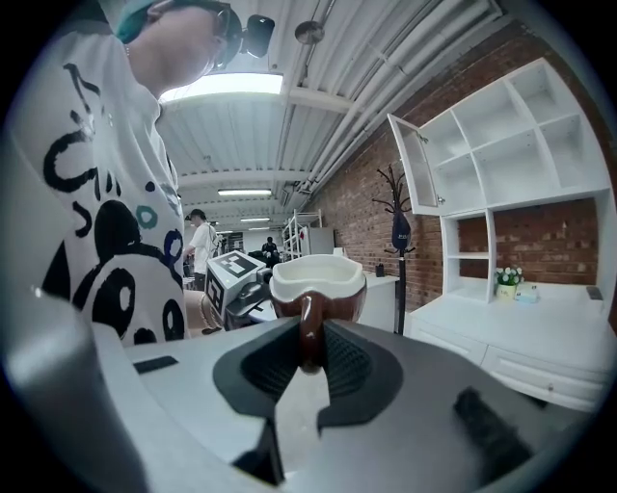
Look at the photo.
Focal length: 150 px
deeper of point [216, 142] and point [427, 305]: point [216, 142]
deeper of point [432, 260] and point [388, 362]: point [432, 260]
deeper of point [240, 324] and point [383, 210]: point [383, 210]
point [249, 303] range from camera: 7 in
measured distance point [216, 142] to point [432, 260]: 131 in
